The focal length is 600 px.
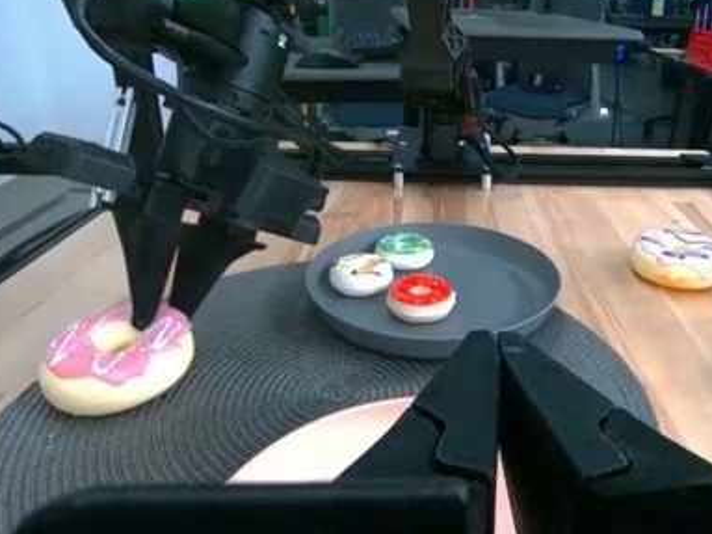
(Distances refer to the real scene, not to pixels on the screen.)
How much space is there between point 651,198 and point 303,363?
1.605 feet

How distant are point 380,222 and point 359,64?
642mm

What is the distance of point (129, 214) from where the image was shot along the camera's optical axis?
365 millimetres

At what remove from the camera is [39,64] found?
3.033m

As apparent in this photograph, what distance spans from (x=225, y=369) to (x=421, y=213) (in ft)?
1.022

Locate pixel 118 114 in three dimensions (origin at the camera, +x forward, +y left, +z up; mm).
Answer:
(720, 264, 173)

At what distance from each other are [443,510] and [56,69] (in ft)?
11.585

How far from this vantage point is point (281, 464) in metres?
0.292

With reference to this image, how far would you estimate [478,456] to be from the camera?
62 mm

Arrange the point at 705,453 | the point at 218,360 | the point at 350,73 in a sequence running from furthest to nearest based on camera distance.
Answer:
the point at 350,73
the point at 218,360
the point at 705,453

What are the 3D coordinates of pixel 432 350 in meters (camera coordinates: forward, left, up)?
(0.389, -0.050, -0.054)

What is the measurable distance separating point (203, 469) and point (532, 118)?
2.806 meters

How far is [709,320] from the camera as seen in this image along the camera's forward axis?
1.402 feet

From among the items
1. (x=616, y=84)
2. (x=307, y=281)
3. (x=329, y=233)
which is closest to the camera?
(x=307, y=281)

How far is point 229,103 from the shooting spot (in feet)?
1.215

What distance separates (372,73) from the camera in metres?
1.116

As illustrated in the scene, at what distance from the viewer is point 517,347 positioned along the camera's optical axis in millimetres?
94

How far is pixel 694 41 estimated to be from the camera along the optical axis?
7.046 ft

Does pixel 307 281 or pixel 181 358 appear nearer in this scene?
pixel 181 358

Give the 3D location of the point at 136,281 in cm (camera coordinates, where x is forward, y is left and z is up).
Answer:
(38.1, 12.8, -0.9)

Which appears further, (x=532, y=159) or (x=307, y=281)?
(x=532, y=159)

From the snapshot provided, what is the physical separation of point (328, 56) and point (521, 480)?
1174 mm

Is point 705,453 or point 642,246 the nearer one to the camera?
point 705,453
